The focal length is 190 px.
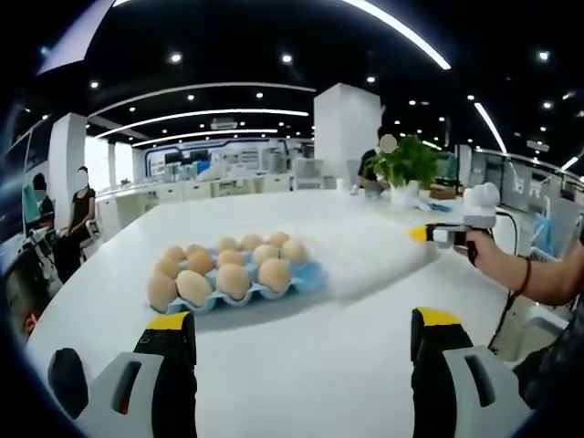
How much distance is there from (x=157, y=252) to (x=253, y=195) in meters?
0.771

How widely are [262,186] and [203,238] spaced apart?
8.608 feet

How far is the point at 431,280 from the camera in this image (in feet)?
0.853

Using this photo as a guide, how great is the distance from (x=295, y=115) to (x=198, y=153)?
125.55 inches

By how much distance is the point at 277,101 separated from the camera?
447.9cm

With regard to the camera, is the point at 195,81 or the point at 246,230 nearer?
the point at 246,230

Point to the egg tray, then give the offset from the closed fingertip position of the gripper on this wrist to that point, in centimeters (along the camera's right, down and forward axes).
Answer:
[307,279], offset (1.3, 2.3, 12.1)

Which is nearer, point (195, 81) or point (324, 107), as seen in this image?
point (195, 81)

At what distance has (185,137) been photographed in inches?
198.23

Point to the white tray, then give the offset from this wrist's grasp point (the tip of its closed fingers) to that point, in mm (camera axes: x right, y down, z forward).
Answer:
(370, 255), offset (144, 15, 240)

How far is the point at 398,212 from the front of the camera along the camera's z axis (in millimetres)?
726

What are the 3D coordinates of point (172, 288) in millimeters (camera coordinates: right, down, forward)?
(-146, 76, 181)

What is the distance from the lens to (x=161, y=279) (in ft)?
0.588

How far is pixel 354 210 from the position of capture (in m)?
0.753

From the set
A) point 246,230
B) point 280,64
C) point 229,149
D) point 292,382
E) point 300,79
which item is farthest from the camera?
point 229,149

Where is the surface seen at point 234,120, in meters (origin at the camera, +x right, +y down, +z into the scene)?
(-2.055, -3.235, 5.272)

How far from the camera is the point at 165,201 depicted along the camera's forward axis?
2.294 meters

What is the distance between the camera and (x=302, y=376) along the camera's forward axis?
131mm

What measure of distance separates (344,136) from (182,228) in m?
3.449
